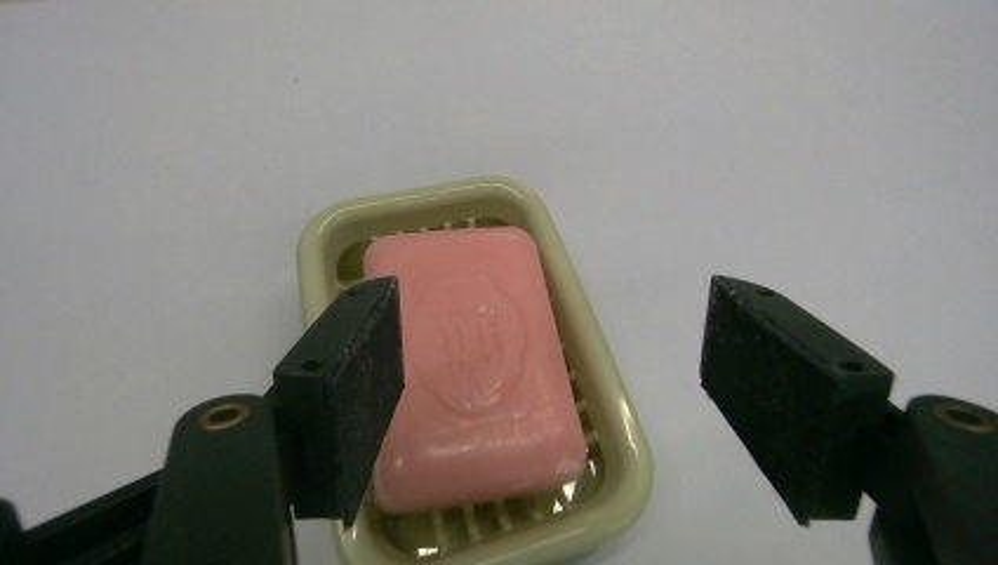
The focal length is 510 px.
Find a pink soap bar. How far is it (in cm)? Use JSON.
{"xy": [476, 363], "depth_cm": 13.5}
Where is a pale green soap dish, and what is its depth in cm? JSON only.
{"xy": [316, 241], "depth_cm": 16.3}
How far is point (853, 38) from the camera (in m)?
0.310
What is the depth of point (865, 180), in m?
0.244
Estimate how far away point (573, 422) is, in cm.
13.2
